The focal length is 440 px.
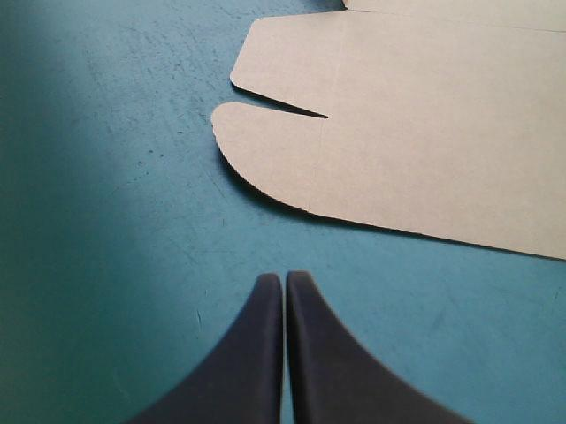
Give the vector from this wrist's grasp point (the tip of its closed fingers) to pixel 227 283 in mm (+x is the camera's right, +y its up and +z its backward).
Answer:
(-35, -29, -161)

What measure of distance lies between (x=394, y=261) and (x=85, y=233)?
212 millimetres

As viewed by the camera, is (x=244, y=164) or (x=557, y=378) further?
(x=244, y=164)

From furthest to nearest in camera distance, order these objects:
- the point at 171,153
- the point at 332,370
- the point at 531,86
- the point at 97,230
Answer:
the point at 531,86
the point at 171,153
the point at 97,230
the point at 332,370

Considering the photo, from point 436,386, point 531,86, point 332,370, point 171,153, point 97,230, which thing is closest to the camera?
point 332,370

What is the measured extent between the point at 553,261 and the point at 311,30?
31.2 centimetres

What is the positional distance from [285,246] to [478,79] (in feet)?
0.847

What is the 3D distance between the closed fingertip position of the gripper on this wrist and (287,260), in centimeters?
17.3

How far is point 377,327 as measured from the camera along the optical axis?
0.264 m

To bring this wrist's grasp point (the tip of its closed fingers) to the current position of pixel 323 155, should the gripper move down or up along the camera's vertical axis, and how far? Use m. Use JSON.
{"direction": "up", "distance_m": 0.059}

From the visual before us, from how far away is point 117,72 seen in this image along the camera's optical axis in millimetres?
416

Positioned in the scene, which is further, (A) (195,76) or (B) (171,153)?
(A) (195,76)

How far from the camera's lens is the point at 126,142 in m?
0.359

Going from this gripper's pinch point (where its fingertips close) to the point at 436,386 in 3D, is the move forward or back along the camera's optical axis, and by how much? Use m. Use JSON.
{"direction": "forward", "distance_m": 0.124}

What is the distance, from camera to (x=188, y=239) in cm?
30.2

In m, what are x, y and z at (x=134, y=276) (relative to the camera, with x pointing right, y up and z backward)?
(-0.094, -0.056, -0.284)

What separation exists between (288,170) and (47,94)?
23.2 cm

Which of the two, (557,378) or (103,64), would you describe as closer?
(557,378)

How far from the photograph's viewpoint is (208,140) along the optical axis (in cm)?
36.1

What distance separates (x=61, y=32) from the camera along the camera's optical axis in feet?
1.503

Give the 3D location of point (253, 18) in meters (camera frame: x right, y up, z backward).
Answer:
(-0.029, 0.188, -0.478)

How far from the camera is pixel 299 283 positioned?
108mm

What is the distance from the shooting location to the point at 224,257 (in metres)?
0.293

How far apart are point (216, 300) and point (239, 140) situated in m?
0.141

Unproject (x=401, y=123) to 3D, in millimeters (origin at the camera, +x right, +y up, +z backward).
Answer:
(104, 58, -375)

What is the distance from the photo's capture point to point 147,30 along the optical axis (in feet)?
1.514

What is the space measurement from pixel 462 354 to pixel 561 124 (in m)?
0.236
